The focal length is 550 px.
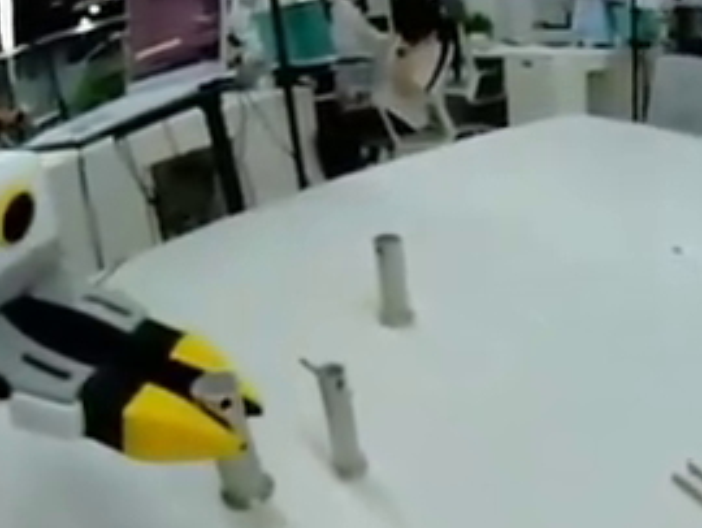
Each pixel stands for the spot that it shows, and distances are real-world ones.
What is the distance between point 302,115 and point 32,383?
2210mm

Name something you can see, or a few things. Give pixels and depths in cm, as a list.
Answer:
- cotter pin (336, 414): 24.9 cm

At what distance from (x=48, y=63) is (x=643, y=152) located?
5361mm

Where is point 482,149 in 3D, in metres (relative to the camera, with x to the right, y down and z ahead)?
(0.212, -0.191, 0.876)

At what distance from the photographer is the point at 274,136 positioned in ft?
7.235

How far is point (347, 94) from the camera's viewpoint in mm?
2516

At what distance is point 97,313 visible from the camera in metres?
0.237

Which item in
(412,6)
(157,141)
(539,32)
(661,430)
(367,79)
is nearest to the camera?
(661,430)

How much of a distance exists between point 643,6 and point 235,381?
171.79 inches

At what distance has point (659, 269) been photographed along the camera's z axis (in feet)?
1.393

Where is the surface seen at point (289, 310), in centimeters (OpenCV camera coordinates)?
(-4.9, 3.8, 44.5)

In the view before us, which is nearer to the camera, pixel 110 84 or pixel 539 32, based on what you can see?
pixel 110 84

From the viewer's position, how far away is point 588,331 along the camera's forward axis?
1.163 feet

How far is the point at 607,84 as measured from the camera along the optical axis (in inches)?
139.48

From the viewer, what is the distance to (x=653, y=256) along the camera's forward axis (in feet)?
1.470

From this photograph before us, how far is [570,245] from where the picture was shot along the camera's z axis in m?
0.488

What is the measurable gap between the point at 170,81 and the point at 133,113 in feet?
0.671

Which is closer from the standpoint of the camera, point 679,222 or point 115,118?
point 679,222
